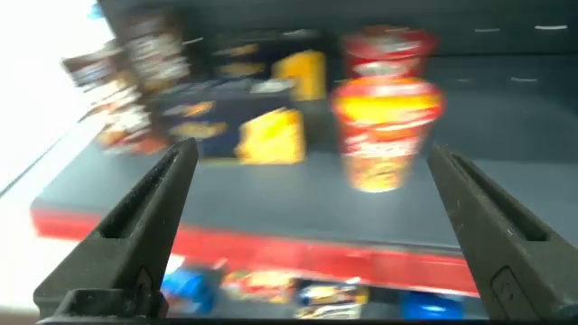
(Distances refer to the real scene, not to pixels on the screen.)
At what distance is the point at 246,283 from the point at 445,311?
1.210 ft

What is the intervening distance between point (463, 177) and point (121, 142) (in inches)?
16.90

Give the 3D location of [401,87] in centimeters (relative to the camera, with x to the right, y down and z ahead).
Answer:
(11.5, -8.1, 30.1)

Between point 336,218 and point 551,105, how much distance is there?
0.36 meters

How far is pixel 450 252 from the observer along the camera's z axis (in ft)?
0.93

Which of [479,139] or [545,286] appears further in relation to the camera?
[479,139]

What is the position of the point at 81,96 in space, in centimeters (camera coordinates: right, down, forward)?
(-25.2, -8.8, 36.7)

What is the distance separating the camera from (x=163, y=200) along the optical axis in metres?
0.09

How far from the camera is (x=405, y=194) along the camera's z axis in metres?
0.33

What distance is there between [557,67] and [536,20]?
82mm

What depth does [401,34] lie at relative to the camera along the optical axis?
0.39 metres

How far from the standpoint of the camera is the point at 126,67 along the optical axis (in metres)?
0.34

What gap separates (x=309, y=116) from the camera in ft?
1.47

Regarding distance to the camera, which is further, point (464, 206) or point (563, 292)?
point (464, 206)

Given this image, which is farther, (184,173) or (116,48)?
(116,48)

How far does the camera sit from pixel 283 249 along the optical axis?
31.3 centimetres

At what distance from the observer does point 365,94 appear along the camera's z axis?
296 millimetres
